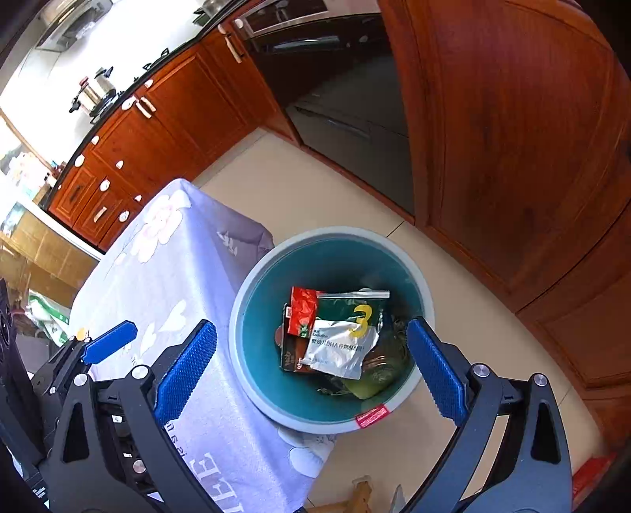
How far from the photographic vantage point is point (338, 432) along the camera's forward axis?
181mm

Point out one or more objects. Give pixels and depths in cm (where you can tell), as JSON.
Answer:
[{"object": "lilac flowered cloth", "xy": [178, 257], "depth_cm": 30.5}, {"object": "beige tiled floor", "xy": [316, 186], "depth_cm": 95.5}, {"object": "round teal bin", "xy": [252, 316], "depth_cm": 30.9}, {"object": "pot", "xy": [97, 91]}, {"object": "red wrapper", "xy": [302, 310], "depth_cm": 34.5}]

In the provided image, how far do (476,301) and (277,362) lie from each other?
1.765ft

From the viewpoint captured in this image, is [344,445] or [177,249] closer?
[177,249]

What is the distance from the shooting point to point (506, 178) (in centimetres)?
25.4

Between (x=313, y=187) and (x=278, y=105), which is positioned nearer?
(x=278, y=105)

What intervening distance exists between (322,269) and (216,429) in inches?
9.92

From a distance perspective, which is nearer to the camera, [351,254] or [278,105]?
[351,254]

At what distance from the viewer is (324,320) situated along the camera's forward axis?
34.3 cm

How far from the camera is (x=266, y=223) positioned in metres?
0.97

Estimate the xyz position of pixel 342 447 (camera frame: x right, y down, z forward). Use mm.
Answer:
(82, 526, 502)

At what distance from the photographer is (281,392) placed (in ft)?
0.87

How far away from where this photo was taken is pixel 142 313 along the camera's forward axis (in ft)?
0.93

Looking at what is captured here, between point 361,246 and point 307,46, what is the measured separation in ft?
1.47

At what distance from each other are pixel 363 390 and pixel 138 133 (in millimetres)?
1393

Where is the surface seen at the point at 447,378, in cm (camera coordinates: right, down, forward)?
(4.7, 4.3, 6.6)

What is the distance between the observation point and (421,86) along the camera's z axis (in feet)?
0.87

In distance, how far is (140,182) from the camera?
1058 mm
